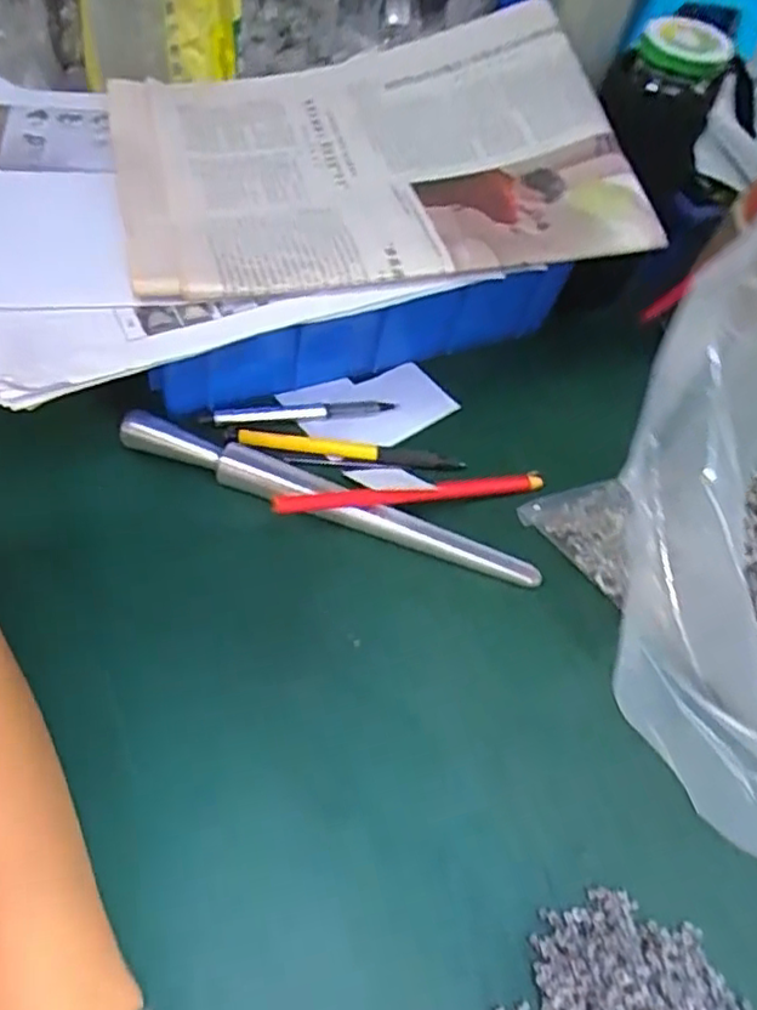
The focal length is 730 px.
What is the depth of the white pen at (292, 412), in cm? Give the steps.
Edge pixels: (210, 419), (394, 406)
True span across the line of sight ≈ 11.3 cm
Span in pixels = √((394 − 210)² + (419 − 406)²) = 184 px
Distance = focal length × true span / span in pixels = 730 × 11.3 / 184 = 44.8 cm
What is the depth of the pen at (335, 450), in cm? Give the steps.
Edge pixels: (235, 438), (464, 467)
True span across the line of sight ≈ 13.7 cm
Span in pixels = √((464 − 235)² + (467 − 438)²) = 231 px
Distance = focal length × true span / span in pixels = 730 × 13.7 / 231 = 43.3 cm
